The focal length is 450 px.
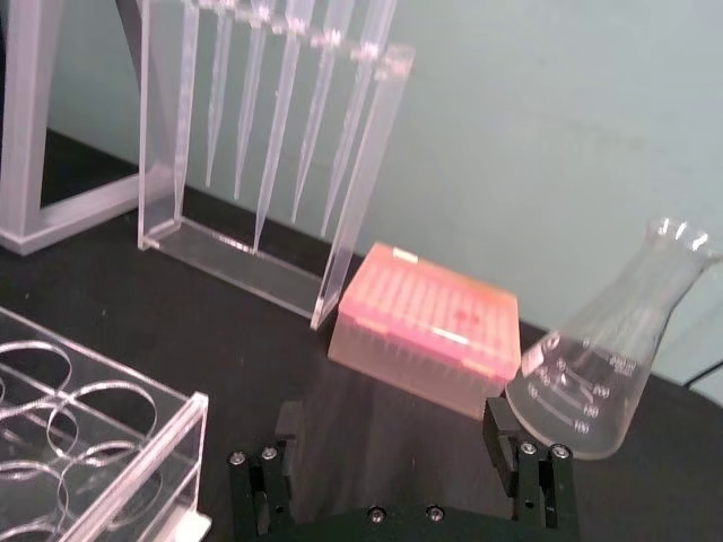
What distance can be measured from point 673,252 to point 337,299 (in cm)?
22.7

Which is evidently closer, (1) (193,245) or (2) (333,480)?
(2) (333,480)

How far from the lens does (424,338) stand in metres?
0.281

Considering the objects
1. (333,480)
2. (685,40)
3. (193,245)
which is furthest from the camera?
(685,40)

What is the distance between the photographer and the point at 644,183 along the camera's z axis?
611mm

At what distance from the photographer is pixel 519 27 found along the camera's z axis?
0.558 m

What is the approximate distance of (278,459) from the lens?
0.449 ft

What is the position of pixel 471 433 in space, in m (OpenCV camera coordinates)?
(0.072, 0.104, 0.287)

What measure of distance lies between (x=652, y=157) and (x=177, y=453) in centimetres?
66.8

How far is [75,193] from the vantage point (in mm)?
382

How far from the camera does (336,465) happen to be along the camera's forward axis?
0.794ft

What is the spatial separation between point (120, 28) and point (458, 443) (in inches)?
31.27

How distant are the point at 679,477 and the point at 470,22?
1.774 feet

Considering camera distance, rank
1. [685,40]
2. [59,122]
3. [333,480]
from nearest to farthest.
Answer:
[333,480], [685,40], [59,122]

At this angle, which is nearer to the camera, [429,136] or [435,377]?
[435,377]

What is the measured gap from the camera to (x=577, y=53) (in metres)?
0.555

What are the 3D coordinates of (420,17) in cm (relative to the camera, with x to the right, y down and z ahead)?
(7.9, -33.6, 58.3)

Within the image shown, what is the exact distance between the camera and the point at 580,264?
2.289 feet

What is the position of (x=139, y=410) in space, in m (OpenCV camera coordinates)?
(-0.116, 0.073, 0.232)

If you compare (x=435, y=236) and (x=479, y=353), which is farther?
(x=435, y=236)

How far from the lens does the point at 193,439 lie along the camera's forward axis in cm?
15.7

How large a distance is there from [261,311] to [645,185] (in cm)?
56.8

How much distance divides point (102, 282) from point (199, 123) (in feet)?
1.715
